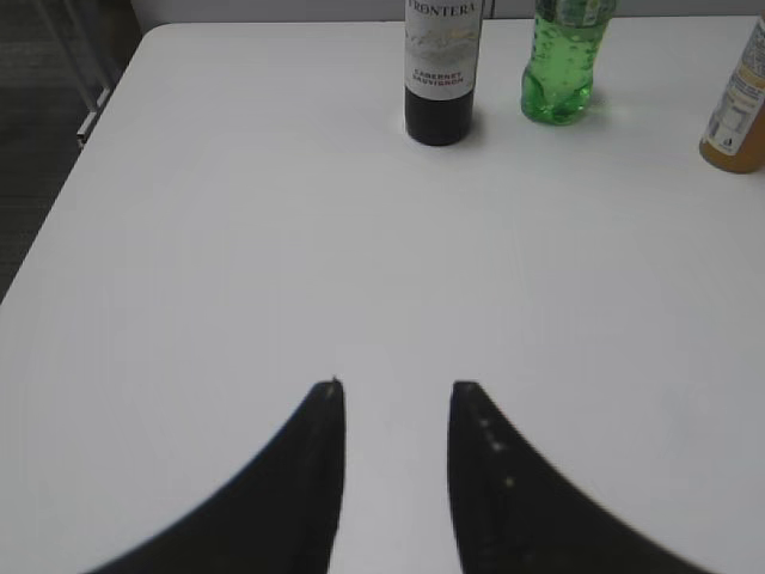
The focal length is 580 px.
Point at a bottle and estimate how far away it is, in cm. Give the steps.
Position in the image: (442, 26)
Edges: (405, 72), (475, 72)
Apparent size = 475 - 405 = 70 px
Real size ≈ 6.1 cm
Depth = focal length * real size / apparent size = 580 * 6.1 / 70 = 50.5 cm
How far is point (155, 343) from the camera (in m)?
0.430
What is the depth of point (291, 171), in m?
0.548
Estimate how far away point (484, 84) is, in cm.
62.5
